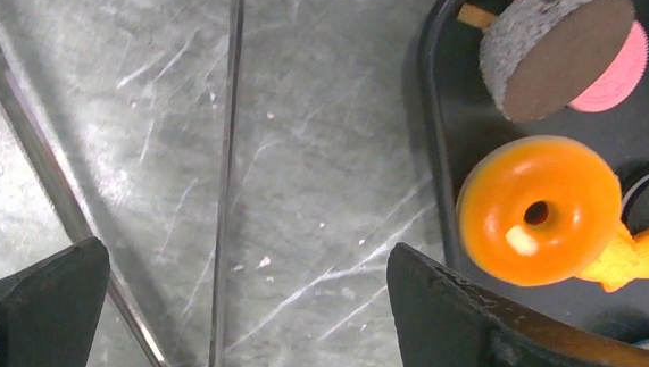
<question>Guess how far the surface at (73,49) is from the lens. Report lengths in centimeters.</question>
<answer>18.9</answer>
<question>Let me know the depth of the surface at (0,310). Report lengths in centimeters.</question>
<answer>8.3</answer>
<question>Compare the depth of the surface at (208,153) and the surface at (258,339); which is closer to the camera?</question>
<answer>surface at (208,153)</answer>
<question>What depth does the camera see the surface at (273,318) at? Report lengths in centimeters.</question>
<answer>25.0</answer>
